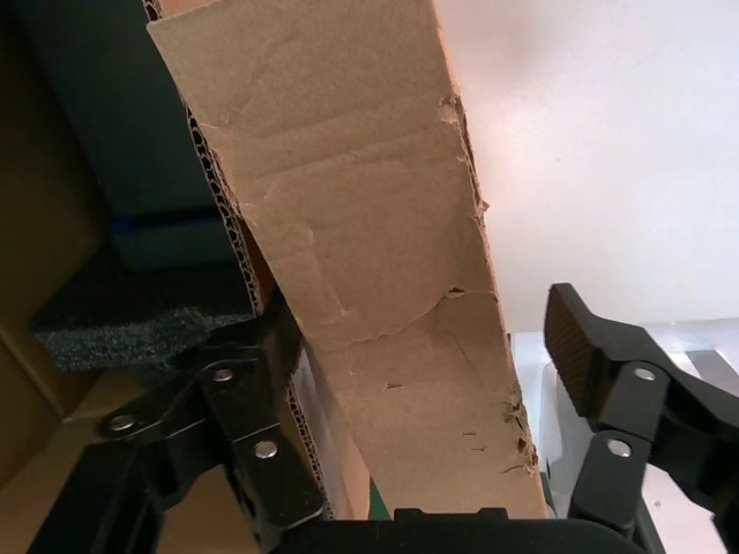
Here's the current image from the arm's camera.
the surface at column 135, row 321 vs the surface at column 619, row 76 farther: The surface at column 135, row 321
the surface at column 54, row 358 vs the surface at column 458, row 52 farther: The surface at column 54, row 358
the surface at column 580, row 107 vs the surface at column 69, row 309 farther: The surface at column 69, row 309
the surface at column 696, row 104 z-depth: 34.8 centimetres
